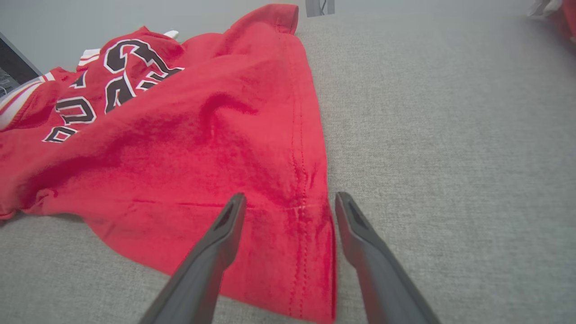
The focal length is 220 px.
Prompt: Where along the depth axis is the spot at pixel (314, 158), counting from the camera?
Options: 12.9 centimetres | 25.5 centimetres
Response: 12.9 centimetres

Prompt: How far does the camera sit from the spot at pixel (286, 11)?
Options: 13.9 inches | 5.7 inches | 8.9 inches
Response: 8.9 inches

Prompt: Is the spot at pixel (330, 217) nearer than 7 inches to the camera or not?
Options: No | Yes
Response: Yes

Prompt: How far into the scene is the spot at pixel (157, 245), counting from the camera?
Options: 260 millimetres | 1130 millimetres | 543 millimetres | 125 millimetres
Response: 125 millimetres

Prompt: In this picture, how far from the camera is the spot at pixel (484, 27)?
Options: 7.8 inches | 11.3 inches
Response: 7.8 inches

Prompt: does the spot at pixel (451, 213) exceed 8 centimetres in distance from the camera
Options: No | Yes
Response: Yes

